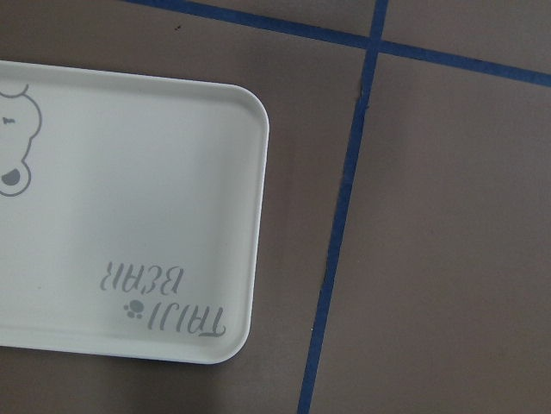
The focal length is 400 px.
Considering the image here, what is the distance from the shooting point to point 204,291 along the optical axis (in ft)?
1.076

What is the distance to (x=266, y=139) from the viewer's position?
0.320 m

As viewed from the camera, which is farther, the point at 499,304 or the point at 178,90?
the point at 499,304

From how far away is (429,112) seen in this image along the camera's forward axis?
13.03 inches

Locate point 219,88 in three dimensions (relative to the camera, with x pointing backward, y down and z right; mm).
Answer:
(-317, -93, -46)

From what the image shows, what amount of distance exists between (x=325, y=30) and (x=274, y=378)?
0.954ft

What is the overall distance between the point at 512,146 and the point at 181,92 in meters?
0.279

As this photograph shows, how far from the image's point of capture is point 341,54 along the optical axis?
12.86 inches

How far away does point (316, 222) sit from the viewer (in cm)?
33.0

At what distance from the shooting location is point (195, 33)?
32.2 centimetres

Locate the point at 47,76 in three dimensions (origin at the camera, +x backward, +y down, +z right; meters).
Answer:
(-0.316, -0.103, -0.182)

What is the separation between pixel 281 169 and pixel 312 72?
0.273 ft

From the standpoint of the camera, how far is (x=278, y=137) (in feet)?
1.071

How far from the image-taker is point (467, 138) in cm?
33.3

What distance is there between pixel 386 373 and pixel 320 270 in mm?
105

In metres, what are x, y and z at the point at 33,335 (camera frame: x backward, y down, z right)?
(-0.323, 0.106, -0.198)

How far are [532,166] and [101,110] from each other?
36.0 centimetres

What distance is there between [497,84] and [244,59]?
21.2 centimetres

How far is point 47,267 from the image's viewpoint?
323 millimetres
